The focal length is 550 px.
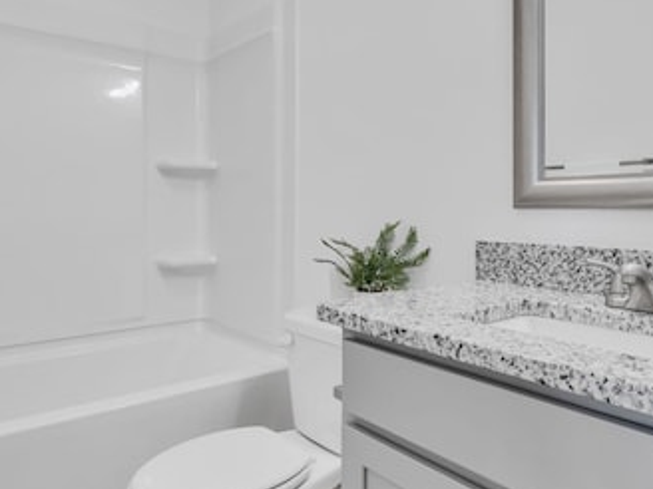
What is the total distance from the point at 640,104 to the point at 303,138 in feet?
4.02

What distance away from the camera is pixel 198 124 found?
2723 millimetres

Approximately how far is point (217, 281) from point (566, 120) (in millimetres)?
1841

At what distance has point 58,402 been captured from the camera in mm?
2296

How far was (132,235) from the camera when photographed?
252 centimetres

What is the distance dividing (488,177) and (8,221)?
188 cm

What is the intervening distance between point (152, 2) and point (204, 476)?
7.06 ft

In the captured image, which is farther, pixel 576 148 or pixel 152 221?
pixel 152 221

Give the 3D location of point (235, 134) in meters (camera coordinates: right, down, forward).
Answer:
(-0.43, -0.53, 2.51)

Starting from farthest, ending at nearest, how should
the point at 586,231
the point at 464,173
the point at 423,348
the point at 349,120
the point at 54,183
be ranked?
the point at 54,183 > the point at 349,120 > the point at 464,173 > the point at 586,231 > the point at 423,348

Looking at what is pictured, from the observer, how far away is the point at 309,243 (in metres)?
2.12

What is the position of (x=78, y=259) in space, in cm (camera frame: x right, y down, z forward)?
(-109, 6, 237)

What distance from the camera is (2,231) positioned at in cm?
217

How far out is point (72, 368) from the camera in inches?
91.7

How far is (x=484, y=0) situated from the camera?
1.42 meters

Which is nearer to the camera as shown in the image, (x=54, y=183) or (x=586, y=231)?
(x=586, y=231)

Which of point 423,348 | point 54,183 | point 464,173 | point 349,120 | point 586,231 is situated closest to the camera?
point 423,348

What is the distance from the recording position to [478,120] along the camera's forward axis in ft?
4.83

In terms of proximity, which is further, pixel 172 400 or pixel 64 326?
pixel 64 326

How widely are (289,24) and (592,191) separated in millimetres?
1411

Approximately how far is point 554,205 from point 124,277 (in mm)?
1914

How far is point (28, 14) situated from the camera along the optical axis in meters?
2.14

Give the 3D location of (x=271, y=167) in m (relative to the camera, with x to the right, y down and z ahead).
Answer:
(-0.24, -0.33, 2.28)
